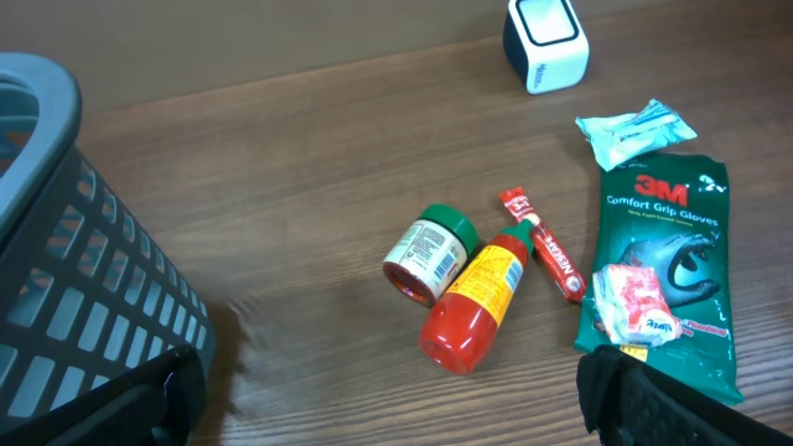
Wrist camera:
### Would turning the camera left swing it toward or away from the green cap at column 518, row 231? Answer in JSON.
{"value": "away from"}

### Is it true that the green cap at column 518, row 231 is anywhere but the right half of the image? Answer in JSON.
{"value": "no"}

